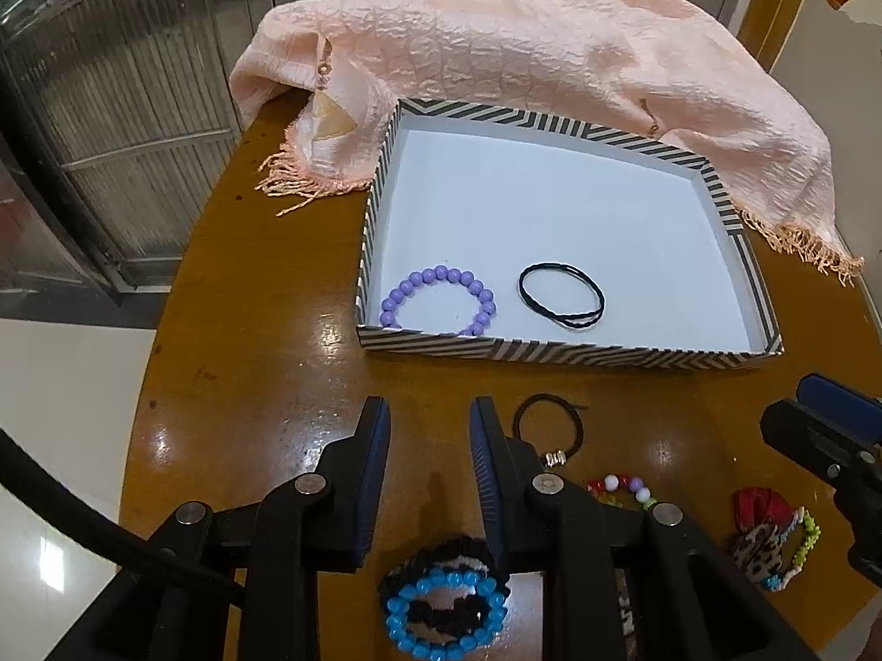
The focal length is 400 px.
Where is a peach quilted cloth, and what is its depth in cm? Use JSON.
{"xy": [522, 22], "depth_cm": 29.5}
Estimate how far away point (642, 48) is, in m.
0.352
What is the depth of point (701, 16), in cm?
37.6
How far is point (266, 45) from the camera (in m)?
0.278
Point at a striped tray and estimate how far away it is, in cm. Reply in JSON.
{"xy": [763, 343], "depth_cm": 25.0}
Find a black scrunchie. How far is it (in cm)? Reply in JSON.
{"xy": [469, 612], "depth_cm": 16.5}
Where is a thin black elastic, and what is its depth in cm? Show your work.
Pixel: (573, 320)
Edges: (521, 272), (603, 313)
Size in the image = √((603 − 521)² + (313 − 272)²) = 92 px
Physical size ≈ 6.6 cm
Depth = focal length × physical size ÷ size in the image = 400 × 6.6 ÷ 92 = 28.7 cm
